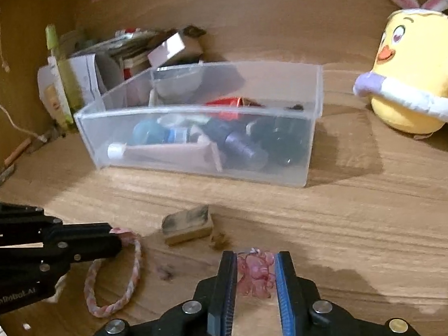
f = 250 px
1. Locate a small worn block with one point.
x=187, y=222
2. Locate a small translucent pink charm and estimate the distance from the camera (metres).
x=255, y=279, 0.123 m
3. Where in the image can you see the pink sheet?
no pink sheet in view
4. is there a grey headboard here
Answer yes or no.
no
